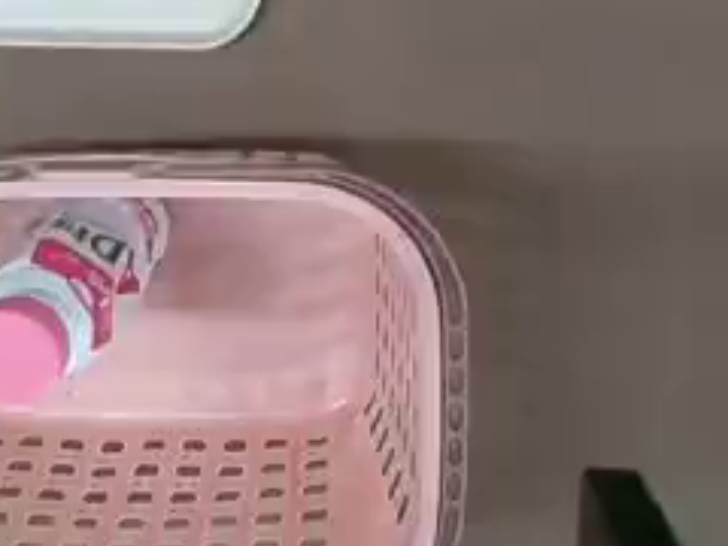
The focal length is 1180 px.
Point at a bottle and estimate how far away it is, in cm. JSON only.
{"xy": [50, 301], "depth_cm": 45.4}
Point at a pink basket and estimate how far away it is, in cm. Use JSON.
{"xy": [253, 468], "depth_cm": 61.6}
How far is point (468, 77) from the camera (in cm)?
62.1
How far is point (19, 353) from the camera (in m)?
0.440
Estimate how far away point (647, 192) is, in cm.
62.8
